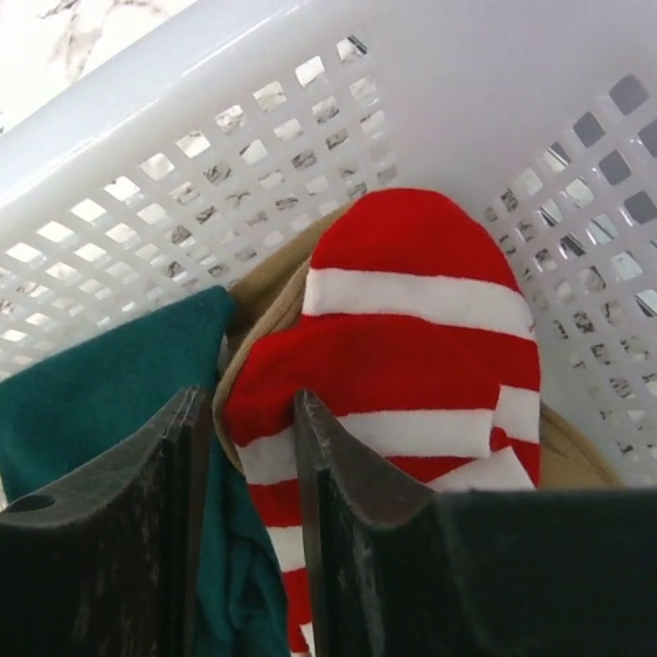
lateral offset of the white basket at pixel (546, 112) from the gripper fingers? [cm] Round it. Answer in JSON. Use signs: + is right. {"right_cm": 7}
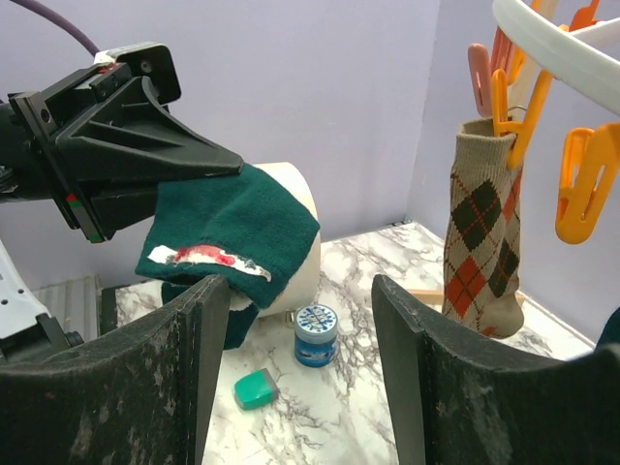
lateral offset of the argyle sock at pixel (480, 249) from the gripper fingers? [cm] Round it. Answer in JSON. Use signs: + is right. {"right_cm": 12}
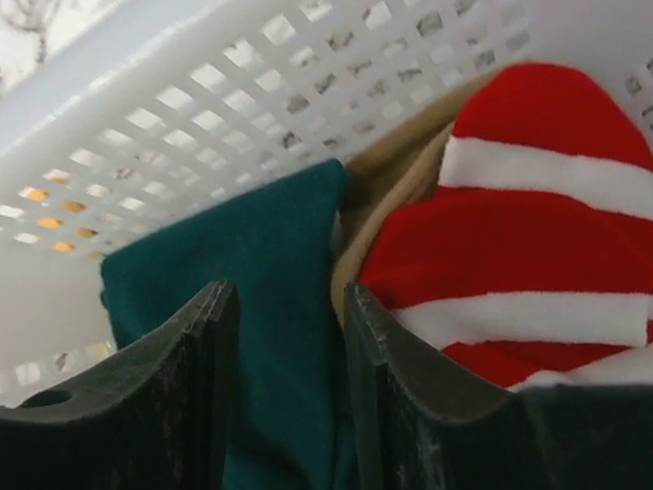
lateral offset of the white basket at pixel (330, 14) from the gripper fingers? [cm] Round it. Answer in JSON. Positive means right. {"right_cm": 1}
